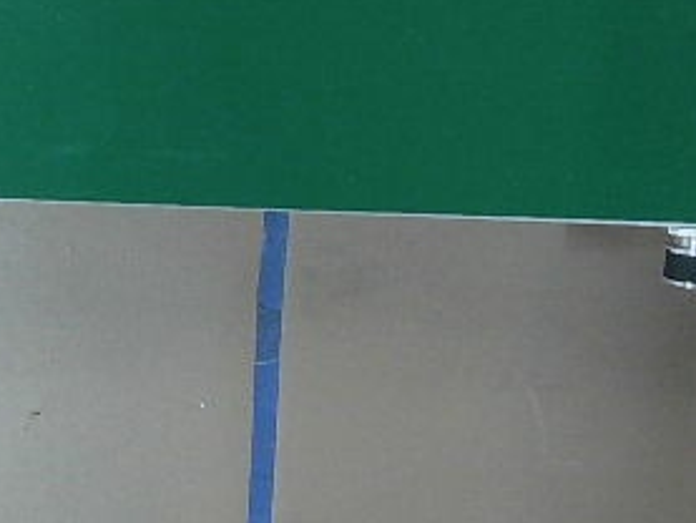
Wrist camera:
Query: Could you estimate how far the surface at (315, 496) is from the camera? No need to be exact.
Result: 494 mm
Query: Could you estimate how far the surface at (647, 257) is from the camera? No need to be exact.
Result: 487 mm
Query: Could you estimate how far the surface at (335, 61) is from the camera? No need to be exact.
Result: 385 mm
